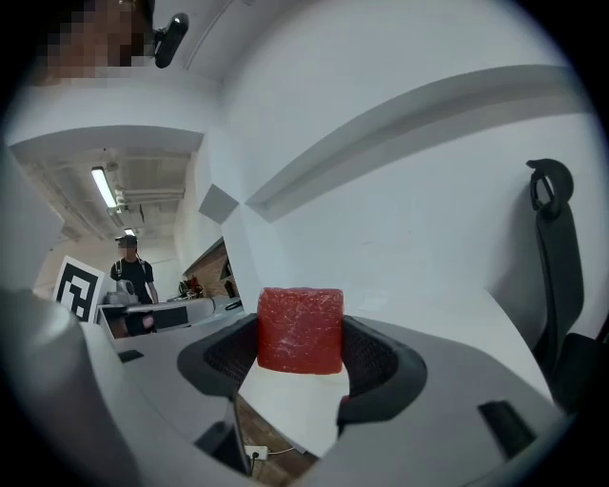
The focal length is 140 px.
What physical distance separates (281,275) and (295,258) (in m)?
0.160

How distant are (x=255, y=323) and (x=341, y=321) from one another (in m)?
0.057

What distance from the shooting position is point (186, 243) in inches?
104.04

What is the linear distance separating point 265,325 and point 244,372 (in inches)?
1.30

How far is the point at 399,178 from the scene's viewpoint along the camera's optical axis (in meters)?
0.478

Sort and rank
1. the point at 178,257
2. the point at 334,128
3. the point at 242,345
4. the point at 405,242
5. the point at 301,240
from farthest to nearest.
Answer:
the point at 178,257 > the point at 301,240 > the point at 405,242 > the point at 334,128 > the point at 242,345

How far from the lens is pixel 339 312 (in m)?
0.089

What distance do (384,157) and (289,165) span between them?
0.415 metres

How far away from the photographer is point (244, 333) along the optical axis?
0.075m

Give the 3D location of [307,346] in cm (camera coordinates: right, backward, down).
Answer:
(0.3, -8.3, 6.8)

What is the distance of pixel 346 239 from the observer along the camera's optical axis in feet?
2.163

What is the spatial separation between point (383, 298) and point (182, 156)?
318.6 centimetres

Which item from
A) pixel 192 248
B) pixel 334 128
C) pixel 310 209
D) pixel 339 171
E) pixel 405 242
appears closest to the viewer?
pixel 334 128

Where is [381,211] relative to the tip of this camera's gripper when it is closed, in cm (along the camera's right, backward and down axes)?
(32.7, -44.0, -18.8)

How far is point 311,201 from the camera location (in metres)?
0.739

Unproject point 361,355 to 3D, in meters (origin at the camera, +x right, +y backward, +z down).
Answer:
(0.032, -0.065, 0.062)

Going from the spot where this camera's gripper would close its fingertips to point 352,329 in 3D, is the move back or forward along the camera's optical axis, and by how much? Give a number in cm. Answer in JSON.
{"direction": "back", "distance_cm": 3.0}

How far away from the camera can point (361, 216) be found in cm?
60.1

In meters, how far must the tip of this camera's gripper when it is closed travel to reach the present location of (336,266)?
0.638

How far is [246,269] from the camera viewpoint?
0.919 meters

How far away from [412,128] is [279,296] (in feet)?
2.393

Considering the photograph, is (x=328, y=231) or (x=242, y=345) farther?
(x=328, y=231)

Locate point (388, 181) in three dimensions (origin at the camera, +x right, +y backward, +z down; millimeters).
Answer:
(342, -504, -254)

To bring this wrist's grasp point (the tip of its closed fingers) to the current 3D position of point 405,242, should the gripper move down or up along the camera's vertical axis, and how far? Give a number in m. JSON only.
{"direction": "up", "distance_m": 0.061}

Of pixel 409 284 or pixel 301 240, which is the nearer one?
pixel 409 284

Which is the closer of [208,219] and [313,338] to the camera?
[313,338]

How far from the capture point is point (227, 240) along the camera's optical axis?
3.423 feet
